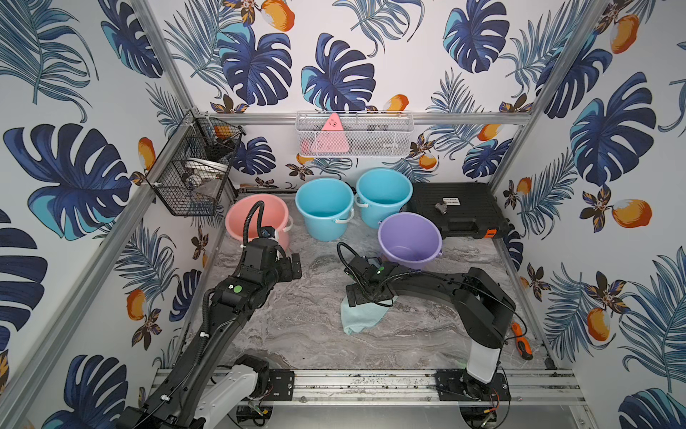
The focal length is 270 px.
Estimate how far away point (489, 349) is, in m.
0.506
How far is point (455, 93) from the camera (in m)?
0.899
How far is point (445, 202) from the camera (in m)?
1.115
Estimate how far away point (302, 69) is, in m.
0.833
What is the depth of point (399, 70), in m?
0.839
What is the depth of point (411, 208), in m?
1.126
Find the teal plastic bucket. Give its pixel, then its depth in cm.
(322, 201), 102.8 cm
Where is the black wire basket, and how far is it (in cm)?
(188, 179), 85.0 cm
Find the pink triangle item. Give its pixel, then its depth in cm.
(331, 137), 94.2 cm
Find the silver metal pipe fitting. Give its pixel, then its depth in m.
(442, 208), 1.075 m
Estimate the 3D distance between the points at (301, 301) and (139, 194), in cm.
56.5
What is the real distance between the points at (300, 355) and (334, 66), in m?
0.897
